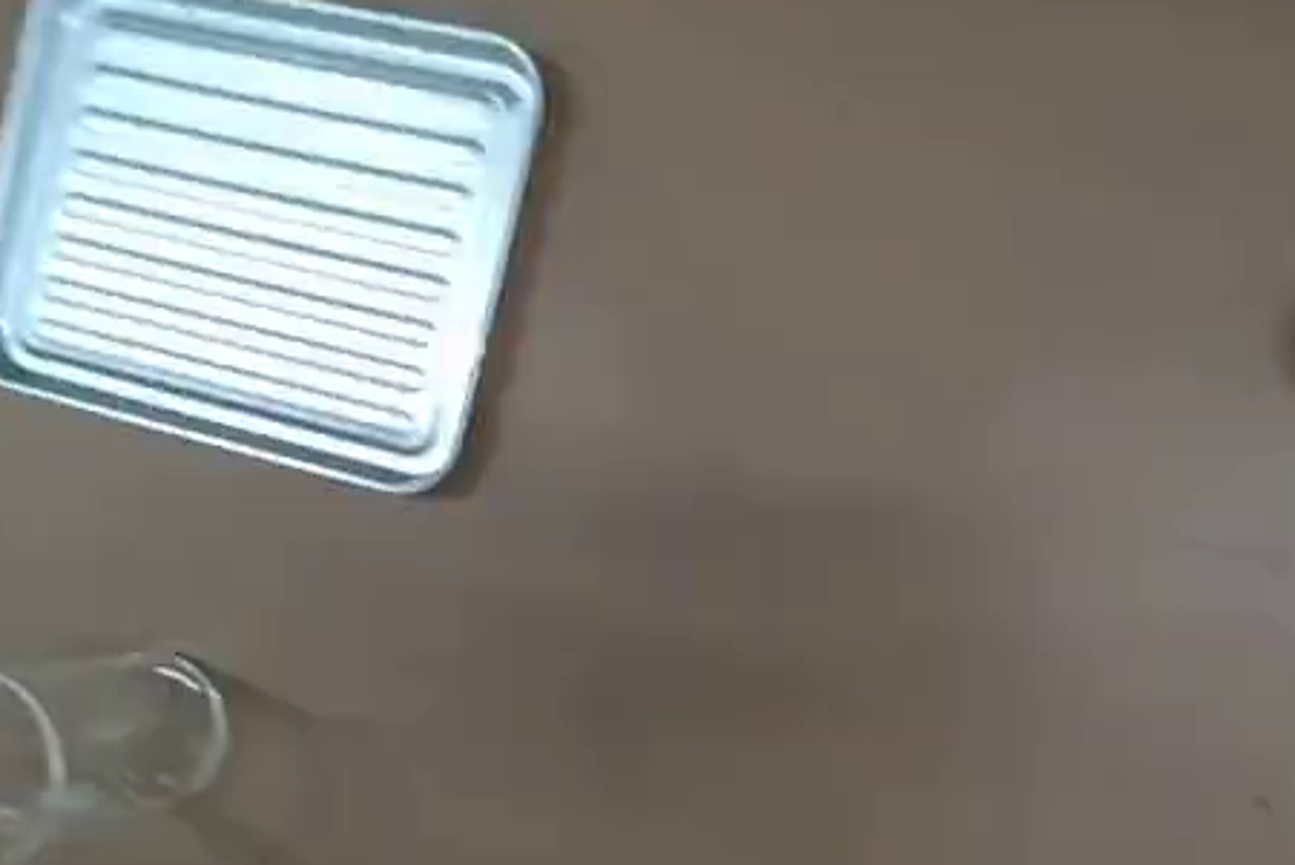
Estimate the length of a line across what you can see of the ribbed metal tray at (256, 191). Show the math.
Real size ≈ 20.0 cm
Edge pixels: (196, 437), (299, 0)
Apparent size = √((299 − 196)² + (437 − 0)²) = 449 px
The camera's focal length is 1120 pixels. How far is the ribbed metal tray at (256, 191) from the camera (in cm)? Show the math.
Depth = focal length × real size ÷ apparent size = 1120 × 20.0 ÷ 449 = 49.9 cm
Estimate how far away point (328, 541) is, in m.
0.494
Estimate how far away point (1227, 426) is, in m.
0.423
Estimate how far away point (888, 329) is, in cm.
44.9
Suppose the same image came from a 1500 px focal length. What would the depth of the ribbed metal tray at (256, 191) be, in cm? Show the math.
Depth = focal length × real size ÷ apparent size = 1500 × 20.0 ÷ 449 = 66.8 cm
